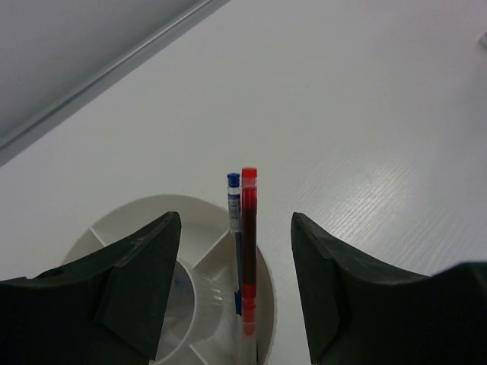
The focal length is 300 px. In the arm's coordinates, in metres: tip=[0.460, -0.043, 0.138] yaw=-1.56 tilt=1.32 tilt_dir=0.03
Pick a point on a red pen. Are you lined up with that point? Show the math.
Red pen: at (251, 347)
Spot straight below the gripper: (241, 238)
Offset right in the image ~ 0.003 m
Offset up in the image ~ -0.062 m
Image right, in the arm's axes = (cos(yaw), sin(yaw)) = (cos(-1.56), sin(-1.56)) = (0.011, -1.000)
Image up, in the arm's axes = (-sin(yaw), cos(yaw)) = (1.000, 0.011)
Move = offset right * image right + offset up * image up = 0.003 * (0.011, -1.000) + (-0.062) * (1.000, 0.011) = (-0.062, -0.004) m
New position = tip + move = (0.460, -0.043) + (-0.062, -0.004) = (0.398, -0.047) m
Length of the move = sqrt((-0.062)**2 + (-0.004)**2) = 0.062 m
Lined up (within 0.02 m)? 0.062 >= 0.02, so no
